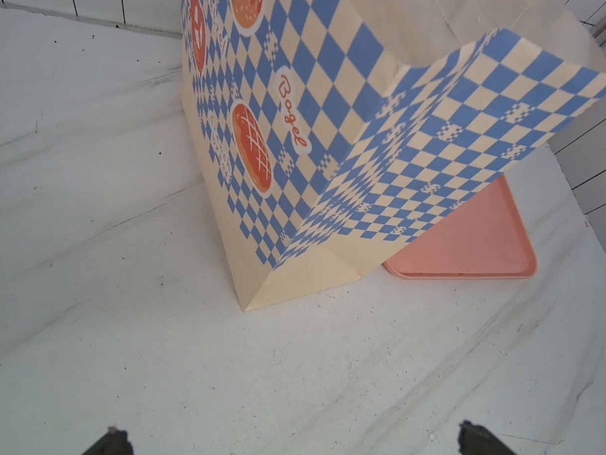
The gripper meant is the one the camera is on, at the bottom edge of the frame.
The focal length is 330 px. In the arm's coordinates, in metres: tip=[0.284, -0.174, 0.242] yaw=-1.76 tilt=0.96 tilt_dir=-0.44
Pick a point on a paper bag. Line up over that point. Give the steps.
Paper bag: at (377, 78)
Spot straight below the gripper: (196, 429)
Error right in the picture ≈ 0.015 m
Error up in the picture ≈ 0.095 m
Picture right, in the arm's axes = (cos(yaw), sin(yaw)) = (cos(-1.76), sin(-1.76)) = (-0.188, -0.982)
Picture up, in the arm's axes = (-sin(yaw), cos(yaw)) = (0.982, -0.188)
Move = error right × picture right + error up × picture up = 0.015 × (-0.188, -0.982) + 0.095 × (0.982, -0.188) = (0.090, -0.033) m
Goal = tip + move = (0.284, -0.174) + (0.090, -0.033) = (0.374, -0.207) m
Distance to move = √(0.090² + (-0.033)²) = 0.096 m
Lined up before moving (within 0.02 m)? 0.096 ≥ 0.02, so no
